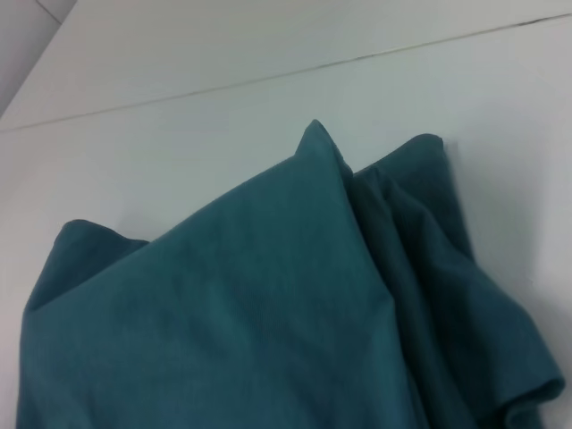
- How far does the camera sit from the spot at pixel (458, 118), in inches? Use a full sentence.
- In camera coordinates, the spot at pixel (458, 118) has a depth of 12.2in.
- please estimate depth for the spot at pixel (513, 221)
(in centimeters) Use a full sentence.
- In camera coordinates, the spot at pixel (513, 221) has a depth of 25.7cm.
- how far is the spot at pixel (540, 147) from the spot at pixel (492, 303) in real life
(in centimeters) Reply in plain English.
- Straight-line distance, the spot at pixel (492, 303) to the spot at pixel (540, 147): 8.9cm.
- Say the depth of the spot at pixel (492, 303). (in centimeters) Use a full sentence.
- The spot at pixel (492, 303) lies at roughly 23.4cm from the camera.
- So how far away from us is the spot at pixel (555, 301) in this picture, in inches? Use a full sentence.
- The distance between the lens and the spot at pixel (555, 301) is 8.9in.
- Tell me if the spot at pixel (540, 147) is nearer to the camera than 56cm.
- Yes.
